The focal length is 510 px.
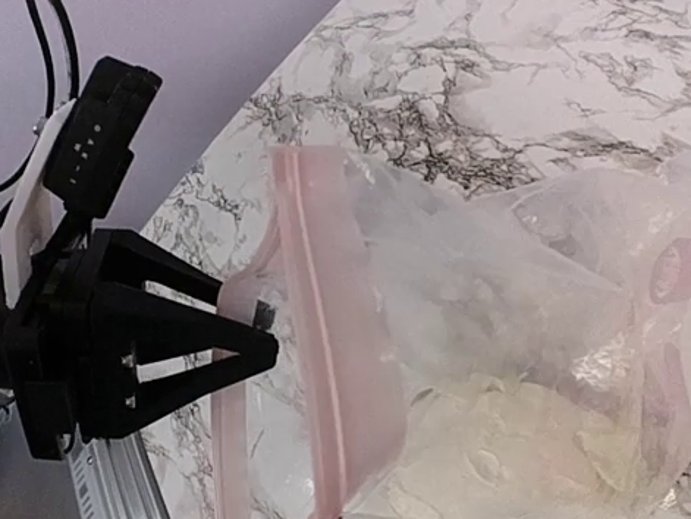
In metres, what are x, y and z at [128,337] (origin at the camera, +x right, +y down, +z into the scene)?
(-0.079, 0.028, 0.171)

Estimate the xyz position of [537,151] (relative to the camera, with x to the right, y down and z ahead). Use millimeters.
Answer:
(147, -82, 362)

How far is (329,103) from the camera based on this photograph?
0.548 metres

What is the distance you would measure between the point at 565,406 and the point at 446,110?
27.9 centimetres

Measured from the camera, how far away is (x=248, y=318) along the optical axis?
0.726ft

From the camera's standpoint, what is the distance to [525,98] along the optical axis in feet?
1.284

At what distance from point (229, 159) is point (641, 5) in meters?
0.496

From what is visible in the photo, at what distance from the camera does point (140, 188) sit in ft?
2.371

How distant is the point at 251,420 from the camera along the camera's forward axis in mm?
399

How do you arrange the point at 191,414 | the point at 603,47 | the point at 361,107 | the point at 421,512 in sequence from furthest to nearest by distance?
the point at 361,107 → the point at 191,414 → the point at 603,47 → the point at 421,512

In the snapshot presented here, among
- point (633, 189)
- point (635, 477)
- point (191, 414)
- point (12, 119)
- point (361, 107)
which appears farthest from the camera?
point (12, 119)

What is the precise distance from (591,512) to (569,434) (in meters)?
0.046

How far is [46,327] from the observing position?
15.6cm

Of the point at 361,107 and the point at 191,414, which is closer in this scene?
the point at 191,414

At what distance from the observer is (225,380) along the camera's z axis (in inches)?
7.96

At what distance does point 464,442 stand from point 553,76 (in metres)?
0.298

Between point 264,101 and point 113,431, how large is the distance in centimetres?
53.4

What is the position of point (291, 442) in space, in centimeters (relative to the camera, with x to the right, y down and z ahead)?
(-4.0, 13.9, 36.6)

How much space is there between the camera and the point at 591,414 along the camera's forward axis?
0.253 m

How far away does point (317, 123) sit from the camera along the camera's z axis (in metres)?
0.542

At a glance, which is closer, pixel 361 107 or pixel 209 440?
pixel 209 440

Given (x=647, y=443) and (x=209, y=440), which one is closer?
(x=647, y=443)

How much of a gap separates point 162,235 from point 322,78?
287 mm
